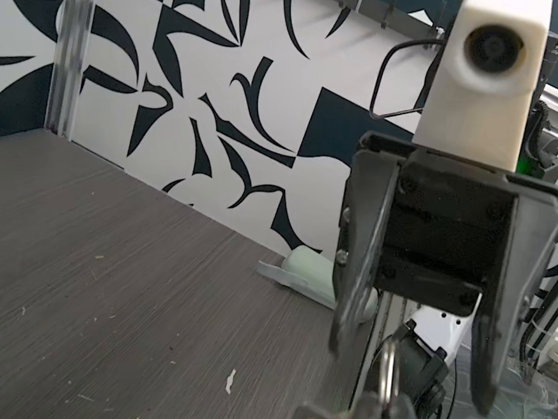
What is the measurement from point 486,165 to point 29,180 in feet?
2.57

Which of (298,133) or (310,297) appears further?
(298,133)

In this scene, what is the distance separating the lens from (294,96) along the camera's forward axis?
0.80 m

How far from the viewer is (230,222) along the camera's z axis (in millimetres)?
935

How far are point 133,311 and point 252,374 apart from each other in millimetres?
174

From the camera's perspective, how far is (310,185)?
33.14 inches

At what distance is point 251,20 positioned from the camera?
0.78 meters

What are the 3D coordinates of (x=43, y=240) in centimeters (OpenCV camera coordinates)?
(-31.1, 3.5, 69.2)

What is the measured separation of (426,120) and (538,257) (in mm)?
76

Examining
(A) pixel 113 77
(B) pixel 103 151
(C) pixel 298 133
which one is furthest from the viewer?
(B) pixel 103 151

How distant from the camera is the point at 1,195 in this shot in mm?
748

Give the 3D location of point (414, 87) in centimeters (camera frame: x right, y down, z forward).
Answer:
(23.7, -19.9, 70.0)

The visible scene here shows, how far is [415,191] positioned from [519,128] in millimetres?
52

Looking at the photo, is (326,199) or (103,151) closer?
(326,199)

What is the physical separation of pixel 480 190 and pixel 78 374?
0.50 metres

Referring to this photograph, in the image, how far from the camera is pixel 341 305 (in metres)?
0.14

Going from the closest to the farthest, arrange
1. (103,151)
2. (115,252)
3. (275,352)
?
1. (275,352)
2. (115,252)
3. (103,151)

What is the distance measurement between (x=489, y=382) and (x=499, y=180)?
0.08 m

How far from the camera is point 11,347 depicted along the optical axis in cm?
54.5

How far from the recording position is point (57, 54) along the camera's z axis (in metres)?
0.92

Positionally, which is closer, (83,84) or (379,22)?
(379,22)

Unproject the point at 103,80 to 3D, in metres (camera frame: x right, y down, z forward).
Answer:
(-0.328, -0.242, 0.933)

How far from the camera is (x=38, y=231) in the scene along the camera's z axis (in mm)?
704
